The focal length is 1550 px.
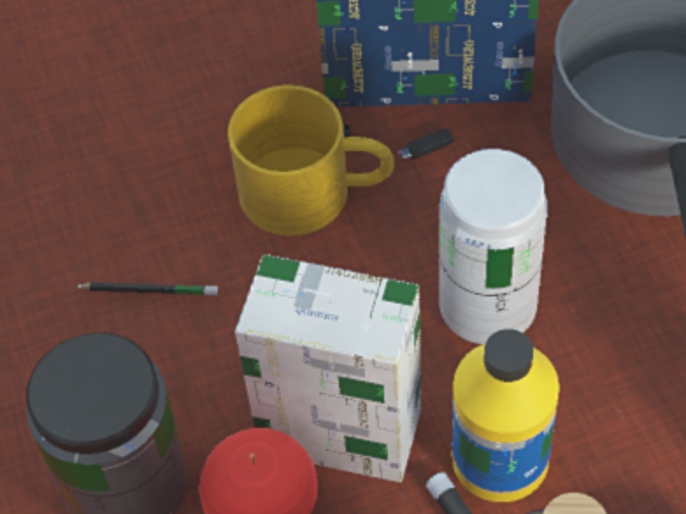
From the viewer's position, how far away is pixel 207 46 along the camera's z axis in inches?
50.04

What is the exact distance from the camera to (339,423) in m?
0.998

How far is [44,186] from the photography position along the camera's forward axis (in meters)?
1.200

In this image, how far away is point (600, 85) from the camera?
4.020 ft

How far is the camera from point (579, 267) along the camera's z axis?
1135 mm

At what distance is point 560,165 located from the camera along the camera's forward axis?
118.8 centimetres

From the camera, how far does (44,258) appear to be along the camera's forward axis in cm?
116.3

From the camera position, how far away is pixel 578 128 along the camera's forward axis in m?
1.127

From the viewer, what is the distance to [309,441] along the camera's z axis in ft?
3.380
